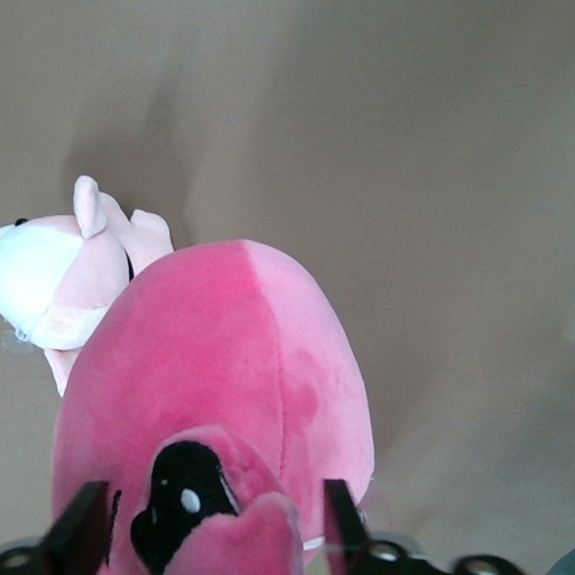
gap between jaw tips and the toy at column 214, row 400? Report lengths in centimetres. Around 3.4 centimetres
